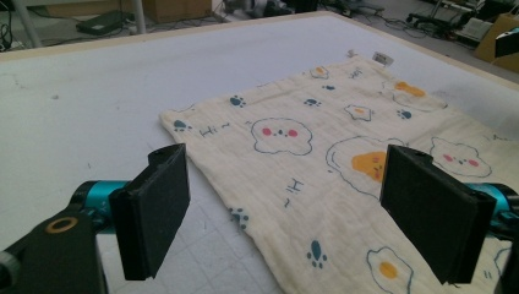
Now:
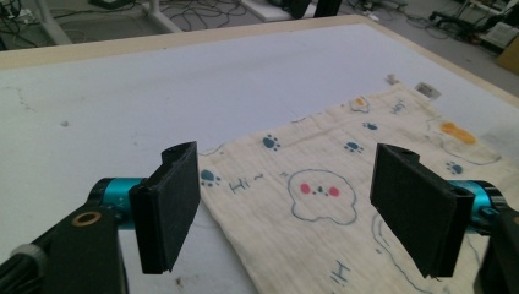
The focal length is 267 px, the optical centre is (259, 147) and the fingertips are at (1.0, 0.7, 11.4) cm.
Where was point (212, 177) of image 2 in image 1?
[184, 125]
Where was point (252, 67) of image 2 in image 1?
[223, 51]
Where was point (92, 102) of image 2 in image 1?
[79, 81]
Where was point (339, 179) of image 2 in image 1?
[298, 124]
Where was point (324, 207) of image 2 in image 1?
[284, 144]
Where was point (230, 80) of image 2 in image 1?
[202, 60]
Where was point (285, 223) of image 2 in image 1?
[248, 155]
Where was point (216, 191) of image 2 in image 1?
[187, 135]
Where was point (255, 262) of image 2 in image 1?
[219, 180]
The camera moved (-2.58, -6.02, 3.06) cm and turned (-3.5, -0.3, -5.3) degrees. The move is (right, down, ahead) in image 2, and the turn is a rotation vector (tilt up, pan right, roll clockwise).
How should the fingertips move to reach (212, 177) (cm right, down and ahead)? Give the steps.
Match in image 1: (184, 125)
Lens distortion: small
With the camera's turn undone = (184, 125) rotated by (3.5, 0.3, 5.3) degrees = (188, 102)
Shift in y = 102 − 177 = -75 px
Pixels from centre = 102 − 147 = -45 px
Depth = (focal length × move down − pixels from centre × move ahead) ÷ shift = (267 × (-6.02) − (-45) × 3.06) ÷ (-75) = (-1607.34 − (-137.7)) ÷ (-75) = -1469.64 ÷ (-75) = 19.6 cm
Right of the camera = (x − centre x) × depth ÷ focal length = (212 − 259) × 19.6 ÷ 267 = -3.5 cm
Down from the camera = (y − centre y) × depth ÷ focal length = (177 − 147) × 19.6 ÷ 267 = 2.2 cm
Offset = (right, down, depth) − fingertips = (-3.5, 2.2, 19.6) − (1.0, 0.7, 11.4) = (-4.5, 1.5, 8.2) cm
Would closing now pinch that exact spot? no
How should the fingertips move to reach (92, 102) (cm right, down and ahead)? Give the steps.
Match in image 1: (79, 81)
Lens distortion: small
With the camera's turn undone = (79, 81) rotated by (3.5, 0.3, 5.3) degrees = (85, 47)
Shift in y = 47 − 102 = -55 px
Pixels from centre = 47 − 147 = -100 px
Depth = (focal length × move down − pixels from centre × move ahead) ÷ shift = (267 × (-6.02) − (-100) × 3.06) ÷ (-55) = (-1607.34 − (-306)) ÷ (-55) = -1301.34 ÷ (-55) = 23.7 cm
Right of the camera ≈ -15.1 cm
Down from the camera ≈ -4.0 cm
Offset = (right, down, depth) − fingertips = (-15.1, -4.0, 23.7) − (1.0, 0.7, 11.4) = (-16.1, -4.7, 12.3) cm
Would closing now pinch that exact spot? no
